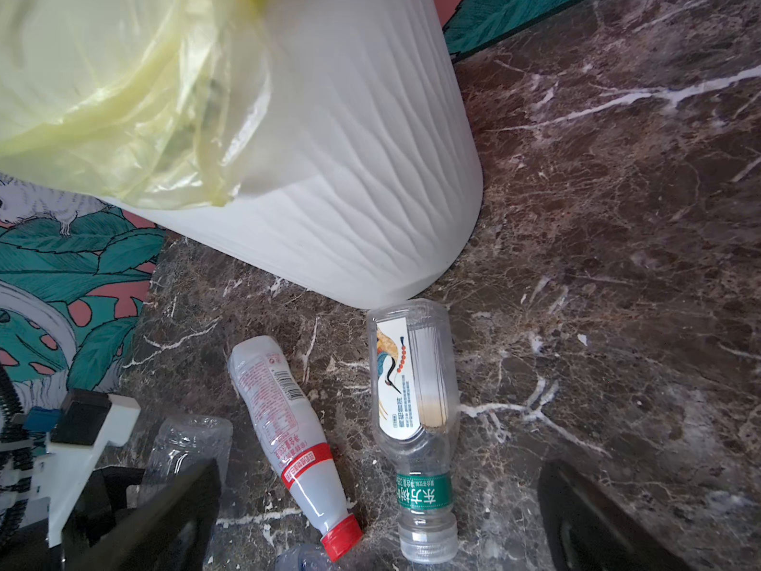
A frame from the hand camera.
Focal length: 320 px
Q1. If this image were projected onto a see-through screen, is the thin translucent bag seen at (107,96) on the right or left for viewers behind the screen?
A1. right

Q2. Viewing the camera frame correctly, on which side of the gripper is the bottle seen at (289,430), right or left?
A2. left

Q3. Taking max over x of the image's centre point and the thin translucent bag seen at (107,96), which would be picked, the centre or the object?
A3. the centre

